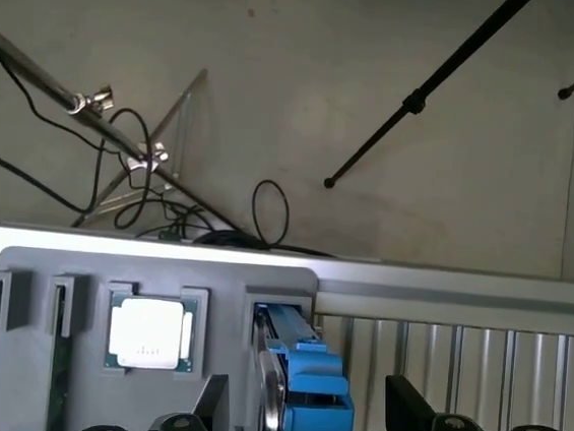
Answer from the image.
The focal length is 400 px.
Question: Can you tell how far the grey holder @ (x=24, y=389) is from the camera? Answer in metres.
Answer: 0.243

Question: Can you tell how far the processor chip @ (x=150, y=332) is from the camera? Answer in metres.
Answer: 0.243

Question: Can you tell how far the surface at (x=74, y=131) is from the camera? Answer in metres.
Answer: 1.076

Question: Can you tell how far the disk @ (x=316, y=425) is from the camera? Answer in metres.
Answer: 0.113

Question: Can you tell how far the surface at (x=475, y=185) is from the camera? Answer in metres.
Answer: 1.199

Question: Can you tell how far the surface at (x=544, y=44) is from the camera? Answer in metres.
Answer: 1.268

